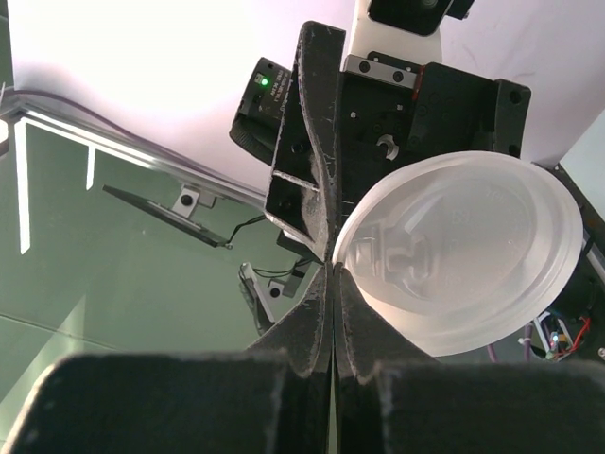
> Distance to the point at [292, 18] exceeds distance to the point at [559, 229] by how much, in cm?
48.7
> Quick sanity check: the point at [456, 333] more than 20 cm out from the camera?
no
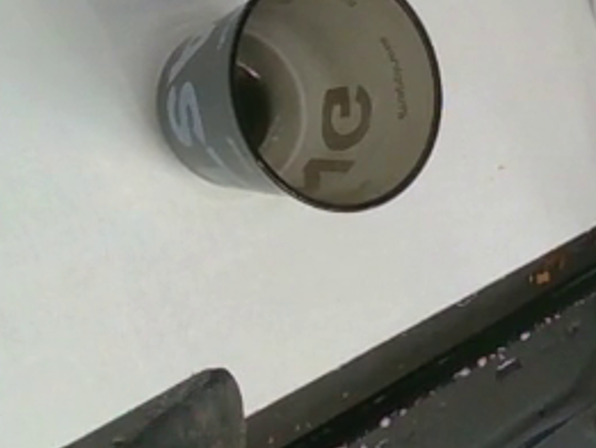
> Distance to the point at [556, 401] exceeds distance to the point at [307, 442] by how much, in cm?
7.4
> Quick sanity check: the point at [339, 14] more than 30 cm out from the camera?
yes
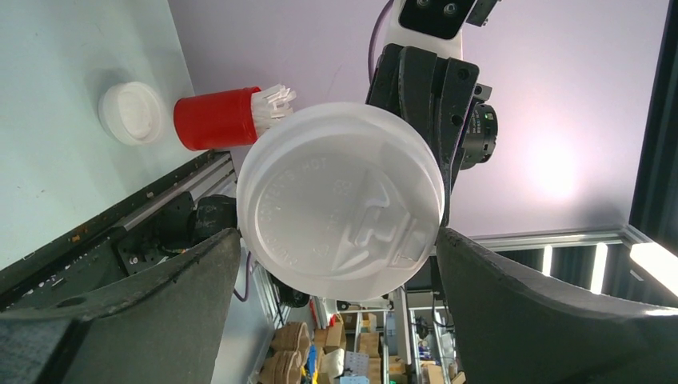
> Distance to the point at [414, 122] exceeds distance to the point at [460, 320] by how much, in cm?
7.7
> Quick sanity check: the point at [531, 353] more than 4 cm out from the camera?
yes
